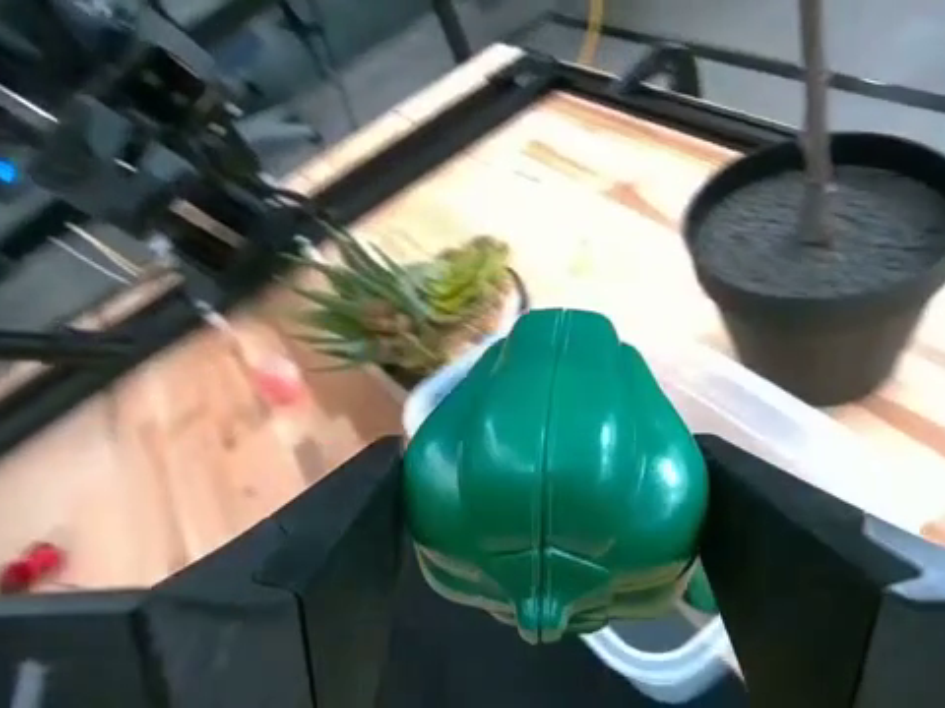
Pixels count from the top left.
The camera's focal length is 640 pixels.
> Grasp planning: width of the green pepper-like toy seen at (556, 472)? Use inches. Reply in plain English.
A gripper closing on the green pepper-like toy seen at (556, 472) needs an opening of about 1.8 inches.
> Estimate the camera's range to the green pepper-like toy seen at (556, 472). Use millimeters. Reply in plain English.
The z-distance from the camera to the green pepper-like toy seen at (556, 472) is 82 millimeters.
